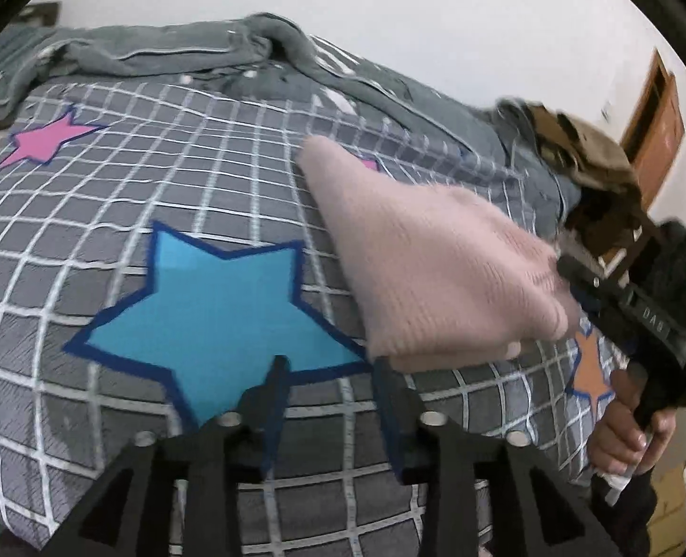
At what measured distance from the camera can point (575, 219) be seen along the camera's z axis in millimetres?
731

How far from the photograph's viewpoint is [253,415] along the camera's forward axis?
7.8cm

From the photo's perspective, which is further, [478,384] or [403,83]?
[403,83]

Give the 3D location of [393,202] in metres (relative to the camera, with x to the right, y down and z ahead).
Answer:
(0.036, -0.054, 0.202)

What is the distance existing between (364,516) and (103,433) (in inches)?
5.52

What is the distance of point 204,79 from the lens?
365mm

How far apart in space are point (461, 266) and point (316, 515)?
0.160 metres

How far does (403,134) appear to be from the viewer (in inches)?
18.66

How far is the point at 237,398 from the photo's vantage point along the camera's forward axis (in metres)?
0.119

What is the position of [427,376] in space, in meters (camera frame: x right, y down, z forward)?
(0.053, 0.061, 0.169)

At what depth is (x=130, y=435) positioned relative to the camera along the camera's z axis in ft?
0.294

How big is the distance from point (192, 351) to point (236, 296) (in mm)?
43

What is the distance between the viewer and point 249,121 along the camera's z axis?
1.297ft

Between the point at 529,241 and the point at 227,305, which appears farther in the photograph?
the point at 529,241

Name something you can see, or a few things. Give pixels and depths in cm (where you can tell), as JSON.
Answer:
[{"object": "pink ribbed knit garment", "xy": [435, 264], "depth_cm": 16.5}, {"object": "rumpled grey duvet", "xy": [184, 56]}, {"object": "blue star", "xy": [222, 312], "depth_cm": 14.5}, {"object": "grey checked bedspread", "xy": [193, 189], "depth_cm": 22.2}]

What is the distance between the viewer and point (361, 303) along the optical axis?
17.1 centimetres

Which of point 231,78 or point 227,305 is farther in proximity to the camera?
point 231,78

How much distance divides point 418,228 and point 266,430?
5.85 inches
